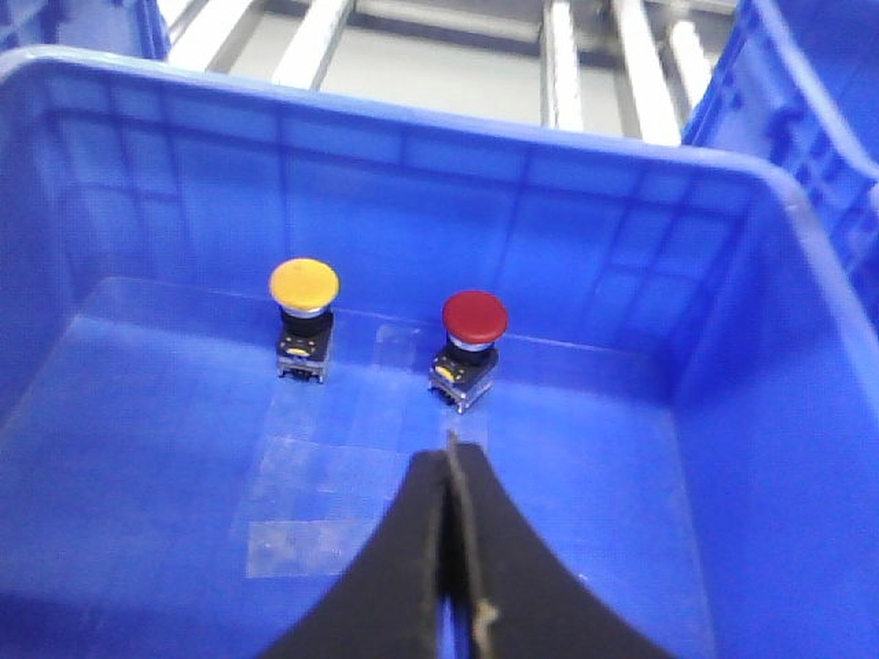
Give me the range from the camera to the yellow button. No need to be exact.
Answer: 38 cm.
How much is the width of the yellow button? No need to be exact.
Answer: 4 cm.
